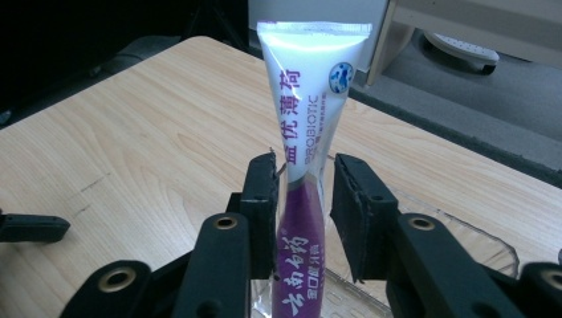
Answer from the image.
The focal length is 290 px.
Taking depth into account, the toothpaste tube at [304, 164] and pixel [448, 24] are 123.7 centimetres apart.
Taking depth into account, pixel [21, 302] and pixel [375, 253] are 26.5 centimetres apart.
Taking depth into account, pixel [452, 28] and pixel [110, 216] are 124.3 centimetres apart.
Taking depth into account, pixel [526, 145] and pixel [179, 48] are 135.7 centimetres apart.
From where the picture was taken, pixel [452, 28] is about 105.6 centimetres away.
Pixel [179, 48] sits 44.6 centimetres from the camera.
